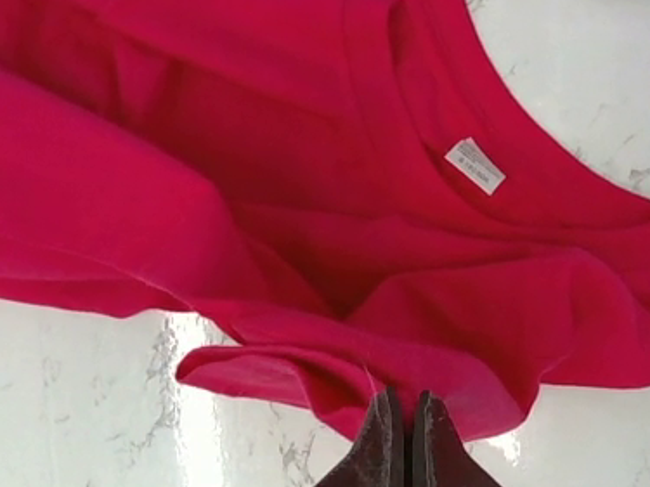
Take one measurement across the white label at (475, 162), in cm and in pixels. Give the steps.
Actual span ≈ 2.5 cm
Edge pixels: (455, 146), (499, 182)
Span in the image = √((499 − 455)² + (182 − 146)²) = 57 px
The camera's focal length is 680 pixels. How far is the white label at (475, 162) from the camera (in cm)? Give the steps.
Depth = focal length × actual span / span in the image = 680 × 2.5 / 57 = 29.8 cm
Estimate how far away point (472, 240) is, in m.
0.298
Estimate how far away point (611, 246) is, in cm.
30.2
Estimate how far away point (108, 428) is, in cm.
31.6
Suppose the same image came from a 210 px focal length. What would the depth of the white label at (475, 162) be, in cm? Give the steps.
Depth = focal length × actual span / span in the image = 210 × 2.5 / 57 = 9.2 cm
